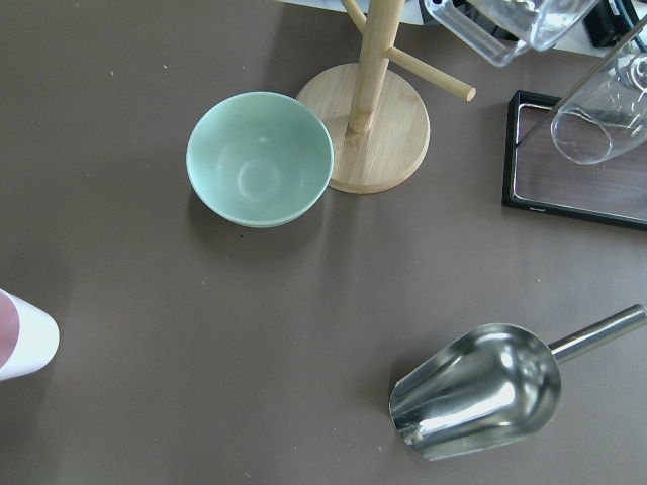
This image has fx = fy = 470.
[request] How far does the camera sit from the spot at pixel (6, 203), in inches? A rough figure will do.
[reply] Roughly 18 inches.
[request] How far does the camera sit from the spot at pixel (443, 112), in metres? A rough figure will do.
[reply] It's roughly 0.52 metres from the lens.
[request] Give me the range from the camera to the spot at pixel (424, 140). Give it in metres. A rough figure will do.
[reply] The camera is 0.50 metres from the spot at pixel (424, 140).
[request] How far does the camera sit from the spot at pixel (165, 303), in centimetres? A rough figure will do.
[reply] 45 centimetres, roughly.
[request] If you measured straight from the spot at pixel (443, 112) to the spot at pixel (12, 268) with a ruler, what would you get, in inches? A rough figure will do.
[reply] Close to 18 inches.
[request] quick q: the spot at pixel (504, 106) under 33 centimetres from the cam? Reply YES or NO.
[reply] NO
